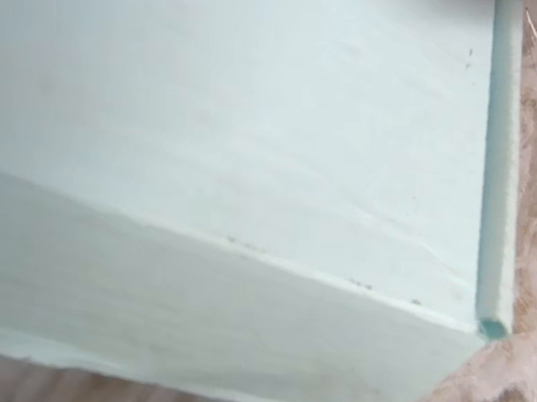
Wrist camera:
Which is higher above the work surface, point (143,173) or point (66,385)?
Point (143,173).
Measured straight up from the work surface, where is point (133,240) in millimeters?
38 mm.
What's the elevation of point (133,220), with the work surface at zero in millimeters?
41 mm.
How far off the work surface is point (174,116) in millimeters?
42 mm.
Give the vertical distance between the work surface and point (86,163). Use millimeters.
41 mm.
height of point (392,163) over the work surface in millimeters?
46 mm.
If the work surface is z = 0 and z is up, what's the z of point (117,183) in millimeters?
41 mm.
